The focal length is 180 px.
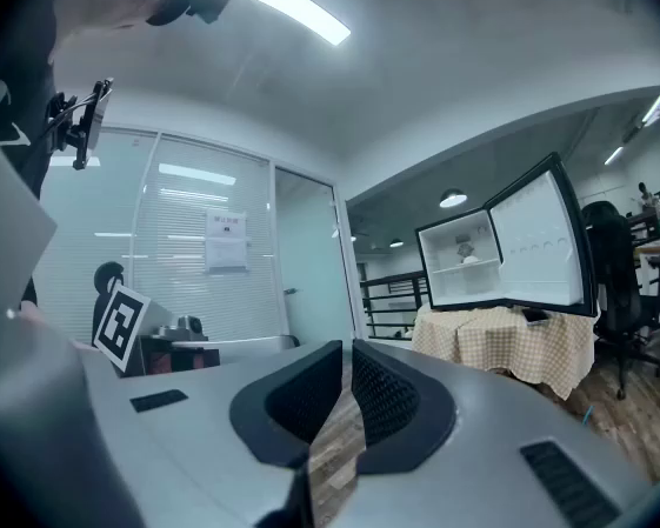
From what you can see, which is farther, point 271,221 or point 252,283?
point 271,221

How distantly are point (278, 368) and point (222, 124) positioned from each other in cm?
216.9

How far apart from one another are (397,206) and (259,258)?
3014mm

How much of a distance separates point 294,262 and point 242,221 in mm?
626

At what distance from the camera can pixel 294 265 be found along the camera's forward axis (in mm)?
1777

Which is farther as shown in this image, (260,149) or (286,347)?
(260,149)

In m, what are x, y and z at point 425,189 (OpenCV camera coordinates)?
(1.757, -1.377, 2.873)

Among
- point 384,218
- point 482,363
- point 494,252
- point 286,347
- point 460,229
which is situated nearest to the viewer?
point 286,347

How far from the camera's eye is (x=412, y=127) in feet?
5.19

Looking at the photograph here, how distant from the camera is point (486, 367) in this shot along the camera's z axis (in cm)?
46.6

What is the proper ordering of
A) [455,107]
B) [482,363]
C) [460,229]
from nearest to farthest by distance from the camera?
[482,363] < [460,229] < [455,107]

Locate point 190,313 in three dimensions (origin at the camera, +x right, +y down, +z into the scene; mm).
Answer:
(-1002, 358, 1097)

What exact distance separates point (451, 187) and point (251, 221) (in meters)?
3.38

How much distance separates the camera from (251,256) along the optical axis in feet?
4.76

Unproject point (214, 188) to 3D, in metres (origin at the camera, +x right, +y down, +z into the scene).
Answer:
(-0.983, -0.620, 1.309)

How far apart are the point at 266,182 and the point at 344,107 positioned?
161.3 cm

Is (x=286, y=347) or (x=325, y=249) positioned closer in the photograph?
(x=286, y=347)

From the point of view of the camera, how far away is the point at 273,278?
1.55 meters

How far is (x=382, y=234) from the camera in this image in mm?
4060

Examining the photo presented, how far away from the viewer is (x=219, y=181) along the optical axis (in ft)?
4.38

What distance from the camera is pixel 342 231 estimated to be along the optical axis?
2.26 metres

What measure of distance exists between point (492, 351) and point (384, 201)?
321.3 cm

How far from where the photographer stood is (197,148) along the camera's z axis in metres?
1.21
